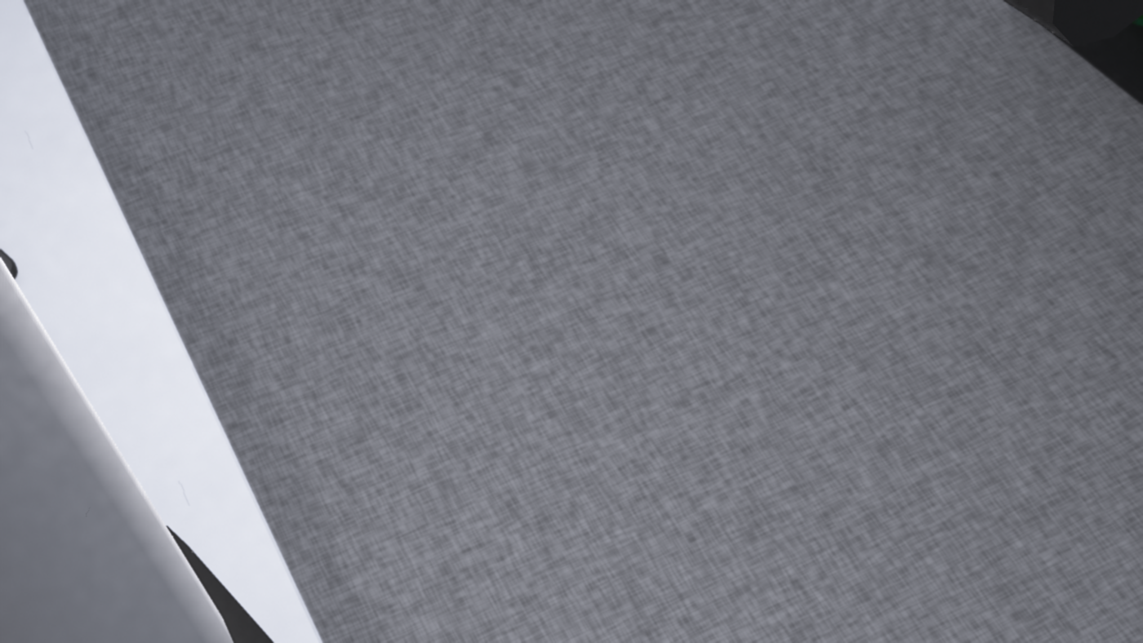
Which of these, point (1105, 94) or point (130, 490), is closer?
point (130, 490)

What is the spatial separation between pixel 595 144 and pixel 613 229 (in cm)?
12.7

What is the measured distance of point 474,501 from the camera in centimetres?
175.3

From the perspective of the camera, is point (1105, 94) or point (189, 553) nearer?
point (189, 553)

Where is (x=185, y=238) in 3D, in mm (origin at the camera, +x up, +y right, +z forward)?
(91, -422, 1960)

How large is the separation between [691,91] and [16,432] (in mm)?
1633

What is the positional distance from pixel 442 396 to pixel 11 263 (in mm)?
739

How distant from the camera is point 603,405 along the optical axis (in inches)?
71.64

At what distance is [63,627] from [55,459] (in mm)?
76

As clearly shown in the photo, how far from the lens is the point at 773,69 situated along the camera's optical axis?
6.907 ft

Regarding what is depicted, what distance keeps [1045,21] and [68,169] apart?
2.763ft

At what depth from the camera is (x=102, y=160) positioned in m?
2.031

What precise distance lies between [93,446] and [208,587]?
7.85 inches

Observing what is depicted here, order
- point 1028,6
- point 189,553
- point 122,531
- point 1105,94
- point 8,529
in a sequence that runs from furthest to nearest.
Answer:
point 1105,94, point 189,553, point 122,531, point 8,529, point 1028,6

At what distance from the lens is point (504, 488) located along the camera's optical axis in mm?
1762

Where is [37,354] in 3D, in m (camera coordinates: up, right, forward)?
(-0.010, -0.154, 0.516)

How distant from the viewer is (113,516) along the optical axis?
0.573 m

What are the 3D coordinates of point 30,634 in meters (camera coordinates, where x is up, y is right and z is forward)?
(-0.101, -0.174, 0.575)

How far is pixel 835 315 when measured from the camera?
6.187ft

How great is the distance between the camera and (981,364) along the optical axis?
1.845 m

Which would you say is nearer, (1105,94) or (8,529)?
(8,529)

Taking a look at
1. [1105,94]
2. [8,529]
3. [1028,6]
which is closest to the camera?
[1028,6]

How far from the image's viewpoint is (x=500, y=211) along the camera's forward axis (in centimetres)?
197.8
